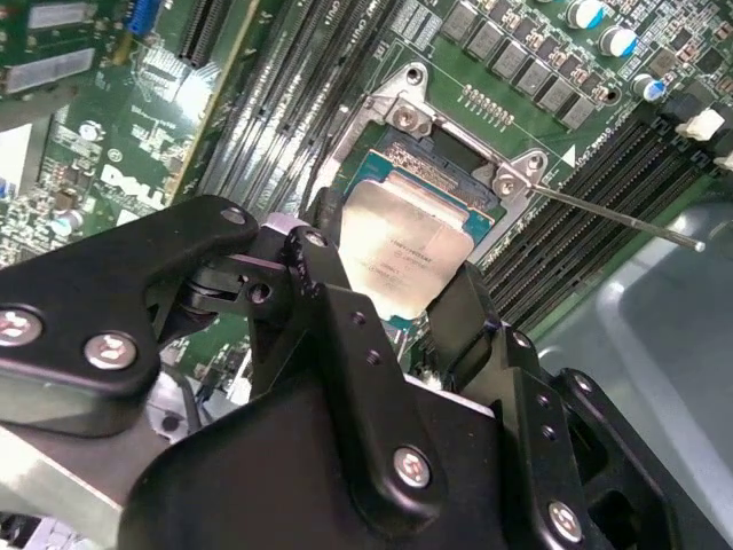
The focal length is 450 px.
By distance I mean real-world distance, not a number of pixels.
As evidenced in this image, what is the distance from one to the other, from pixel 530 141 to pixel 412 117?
0.047 metres

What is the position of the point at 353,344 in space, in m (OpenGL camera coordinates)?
(-0.002, -0.012, -0.079)

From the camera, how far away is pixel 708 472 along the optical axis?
0.133 m

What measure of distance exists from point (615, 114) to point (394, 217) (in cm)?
9.5

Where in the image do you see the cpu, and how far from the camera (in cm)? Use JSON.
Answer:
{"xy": [403, 243], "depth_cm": 14.3}

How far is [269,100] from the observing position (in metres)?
0.164

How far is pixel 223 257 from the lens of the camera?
9.9 cm

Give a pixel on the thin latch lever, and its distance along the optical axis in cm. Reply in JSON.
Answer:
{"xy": [619, 217], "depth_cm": 13.2}

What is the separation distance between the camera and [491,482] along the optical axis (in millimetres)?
76

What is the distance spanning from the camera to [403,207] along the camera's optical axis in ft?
0.451

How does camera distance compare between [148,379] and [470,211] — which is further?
[470,211]

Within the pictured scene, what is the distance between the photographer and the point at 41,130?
0.173 m

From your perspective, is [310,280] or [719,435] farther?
[719,435]

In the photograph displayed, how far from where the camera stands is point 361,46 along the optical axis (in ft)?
0.506

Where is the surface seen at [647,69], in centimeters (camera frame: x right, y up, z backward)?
(9.7, 7.0, -15.4)

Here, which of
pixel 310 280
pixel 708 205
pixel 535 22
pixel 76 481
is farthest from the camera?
pixel 708 205

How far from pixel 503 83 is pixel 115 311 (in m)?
0.146

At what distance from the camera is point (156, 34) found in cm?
15.7

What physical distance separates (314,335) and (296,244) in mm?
31
